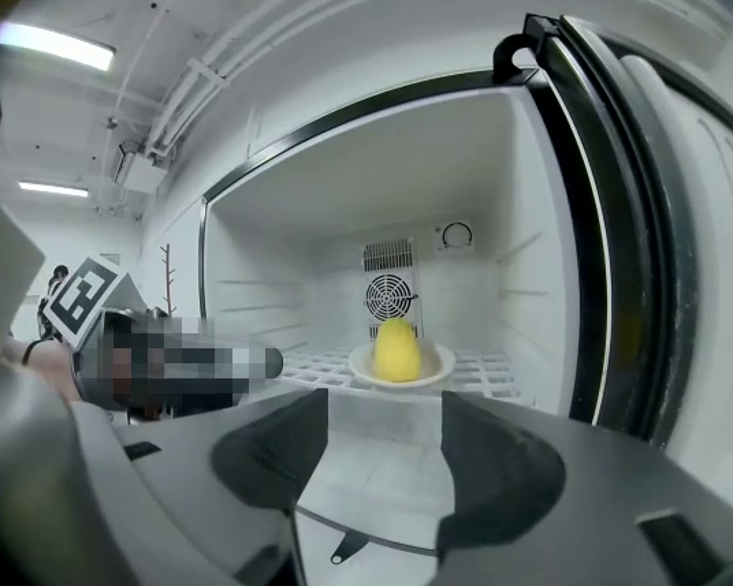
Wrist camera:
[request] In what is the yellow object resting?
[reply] The yellow object is resting in a white bowl.
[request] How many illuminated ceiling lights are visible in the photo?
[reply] Two illuminated ceiling lights are visible.
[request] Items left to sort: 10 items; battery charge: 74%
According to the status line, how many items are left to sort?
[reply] There are 10 items left to sort.
[request] Give me the difference in range between the round fan grille near [389, 298] and point [453, 193], the first being farther. (in centimetres)
[reply] 11.1
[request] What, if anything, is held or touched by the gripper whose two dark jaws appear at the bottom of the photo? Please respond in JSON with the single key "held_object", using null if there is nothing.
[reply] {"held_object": null}
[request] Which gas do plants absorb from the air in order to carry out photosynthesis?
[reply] Plants absorb carbon dioxide from the air in order to carry out photosynthesis.
